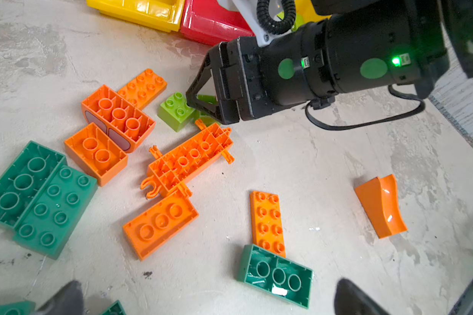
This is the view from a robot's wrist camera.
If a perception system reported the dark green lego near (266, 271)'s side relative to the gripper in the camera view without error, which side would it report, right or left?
Right
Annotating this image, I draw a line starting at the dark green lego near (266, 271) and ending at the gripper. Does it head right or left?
Left
